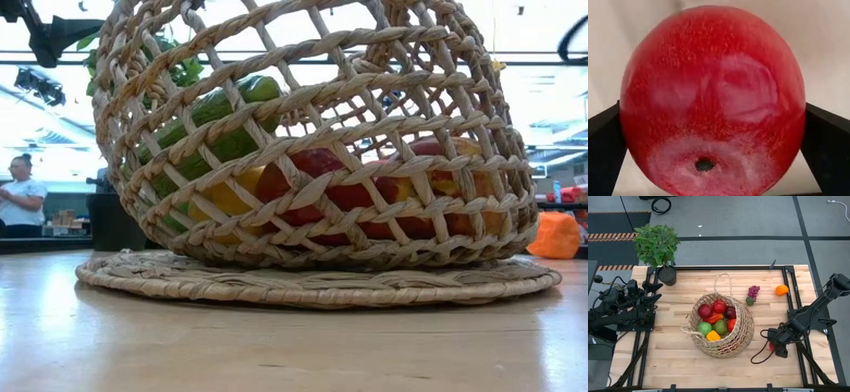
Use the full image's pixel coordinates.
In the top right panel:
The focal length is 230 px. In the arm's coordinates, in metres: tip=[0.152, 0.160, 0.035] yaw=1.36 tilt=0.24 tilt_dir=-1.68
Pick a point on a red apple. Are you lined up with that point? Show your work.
Red apple: pixel (712, 100)
Spot straight below the gripper: (714, 107)
Error right in the image: about 0.003 m
Error up in the image: about 0.022 m
Image right, in the arm's axes = (cos(yaw), sin(yaw)) = (cos(1.36), sin(1.36)) = (0.209, 0.978)
Image up, in the arm's axes = (-sin(yaw), cos(yaw)) = (-0.978, 0.209)
Move = error right * image right + error up * image up = 0.003 * (0.209, 0.978) + 0.022 * (-0.978, 0.209) = (-0.021, 0.008) m
New position = tip + move = (0.152, 0.160) + (-0.021, 0.008) = (0.131, 0.168) m
Distance to move = sqrt((-0.021)^2 + 0.008^2) = 0.022 m
Lined up (within 0.02 m)? 0.022 >= 0.02, so no
